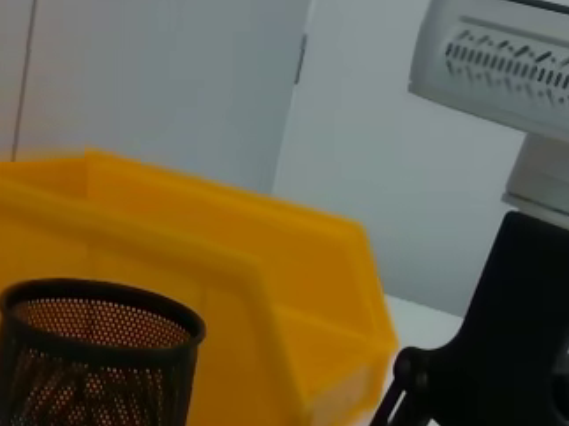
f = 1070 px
[INFO] 3D dist the spot at (488, 359) to the spot at (206, 359): 5.0 inches.
[INFO] nearer item, the spot at (173, 11) vs the spot at (488, 359): The spot at (488, 359).
[INFO] depth to the spot at (66, 359): 14.8 inches.
[INFO] camera-to-spot at (206, 359) distance: 19.5 inches.
[INFO] measured distance the spot at (66, 359) to the spot at (175, 131): 17.2 inches.
